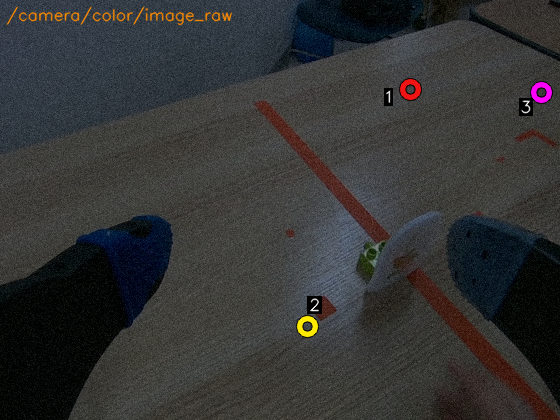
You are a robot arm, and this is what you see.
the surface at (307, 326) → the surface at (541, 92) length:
22 in.
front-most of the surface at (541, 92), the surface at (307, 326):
The surface at (307, 326).
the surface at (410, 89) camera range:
22 in.
